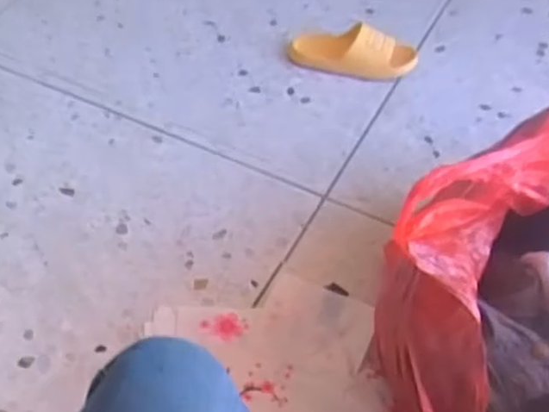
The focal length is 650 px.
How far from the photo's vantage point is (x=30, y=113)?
1261 millimetres

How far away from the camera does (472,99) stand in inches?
56.22

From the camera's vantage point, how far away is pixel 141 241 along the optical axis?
106.9 cm

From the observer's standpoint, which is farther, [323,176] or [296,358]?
[323,176]

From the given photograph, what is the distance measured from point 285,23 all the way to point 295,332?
84.7cm

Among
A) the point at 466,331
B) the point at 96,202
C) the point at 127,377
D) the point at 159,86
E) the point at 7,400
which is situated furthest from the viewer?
the point at 159,86

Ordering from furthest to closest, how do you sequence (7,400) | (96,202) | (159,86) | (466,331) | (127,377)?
(159,86), (96,202), (7,400), (466,331), (127,377)

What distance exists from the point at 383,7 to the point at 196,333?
3.259ft

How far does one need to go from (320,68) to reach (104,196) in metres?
0.565

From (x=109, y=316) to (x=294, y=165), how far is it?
45.9 cm

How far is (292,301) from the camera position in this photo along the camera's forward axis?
39.29 inches

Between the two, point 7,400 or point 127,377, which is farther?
point 7,400

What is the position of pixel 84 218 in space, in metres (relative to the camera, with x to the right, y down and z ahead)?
(-0.331, 0.022, 1.096)

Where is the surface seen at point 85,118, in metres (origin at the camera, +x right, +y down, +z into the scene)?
(-0.373, -0.169, 1.264)

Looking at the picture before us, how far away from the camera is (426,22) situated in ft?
5.211

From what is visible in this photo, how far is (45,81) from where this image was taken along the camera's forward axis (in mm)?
1335

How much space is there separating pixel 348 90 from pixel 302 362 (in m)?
0.672

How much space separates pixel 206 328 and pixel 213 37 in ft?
2.500

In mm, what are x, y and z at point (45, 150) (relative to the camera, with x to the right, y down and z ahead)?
(-434, -104, 1201)

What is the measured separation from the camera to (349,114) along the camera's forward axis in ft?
4.441

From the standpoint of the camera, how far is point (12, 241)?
1050mm

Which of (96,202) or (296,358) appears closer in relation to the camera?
(296,358)

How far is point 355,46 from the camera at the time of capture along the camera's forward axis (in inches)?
56.43
